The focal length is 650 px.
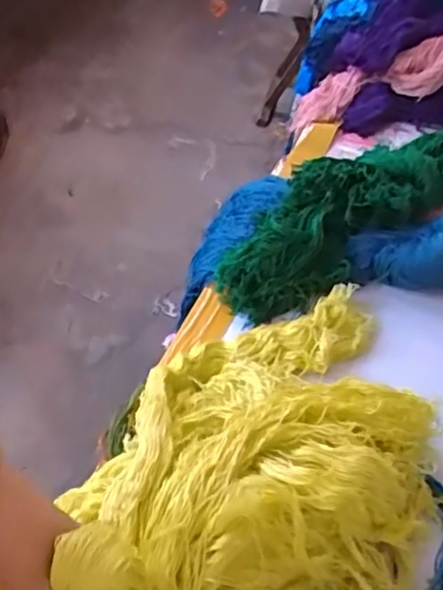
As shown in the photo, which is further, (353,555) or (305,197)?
(305,197)

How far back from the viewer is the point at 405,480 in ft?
1.69

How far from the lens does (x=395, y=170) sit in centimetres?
73.2

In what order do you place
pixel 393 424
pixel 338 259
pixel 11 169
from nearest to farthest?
pixel 393 424, pixel 338 259, pixel 11 169

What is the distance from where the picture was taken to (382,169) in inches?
28.63

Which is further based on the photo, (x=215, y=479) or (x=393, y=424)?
(x=393, y=424)

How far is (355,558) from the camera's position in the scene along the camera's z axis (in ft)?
1.52

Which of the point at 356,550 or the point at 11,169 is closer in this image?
the point at 356,550

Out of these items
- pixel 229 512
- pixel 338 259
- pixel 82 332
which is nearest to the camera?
pixel 229 512

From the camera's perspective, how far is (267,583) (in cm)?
43.8

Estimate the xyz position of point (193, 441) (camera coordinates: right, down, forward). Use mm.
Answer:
(-22, 114, 493)

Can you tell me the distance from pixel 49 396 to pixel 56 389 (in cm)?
2.3

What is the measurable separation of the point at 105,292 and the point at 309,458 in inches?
46.16

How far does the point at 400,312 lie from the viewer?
28.67 inches

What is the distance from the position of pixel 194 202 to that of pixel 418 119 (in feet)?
3.58

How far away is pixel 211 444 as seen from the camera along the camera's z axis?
0.48 m

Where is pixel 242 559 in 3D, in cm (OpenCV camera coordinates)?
(1.4, 18.0, 42.9)

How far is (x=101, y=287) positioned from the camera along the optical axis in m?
1.60

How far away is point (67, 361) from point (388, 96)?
2.871 feet

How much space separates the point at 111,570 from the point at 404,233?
1.595 feet

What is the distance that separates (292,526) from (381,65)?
712 millimetres

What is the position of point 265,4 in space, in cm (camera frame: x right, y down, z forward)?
(12.3, -85.4, 199.0)

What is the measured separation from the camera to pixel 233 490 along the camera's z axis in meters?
0.43
